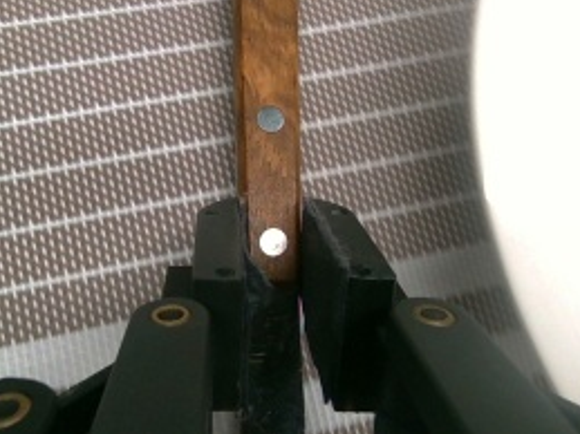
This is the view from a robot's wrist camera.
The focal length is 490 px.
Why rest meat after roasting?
Resting helps the meat keep more of its juices when it's cut.
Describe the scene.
A black gripper is holding or closing around a utensil with a brown handle and two round rivets. Beneath it is a woven brown surface with pale stripes, and part of a smooth white object shows at the right edge.
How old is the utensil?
I can't tell its age from the photo.
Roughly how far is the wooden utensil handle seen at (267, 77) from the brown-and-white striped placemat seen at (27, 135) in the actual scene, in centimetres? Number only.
5.9
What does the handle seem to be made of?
It seems to be made of wood, with metal-looking rivets.
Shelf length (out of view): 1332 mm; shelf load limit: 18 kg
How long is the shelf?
The shelf is 1332 mm long.
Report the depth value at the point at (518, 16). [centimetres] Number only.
10.9
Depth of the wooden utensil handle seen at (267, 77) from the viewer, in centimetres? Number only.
10.6
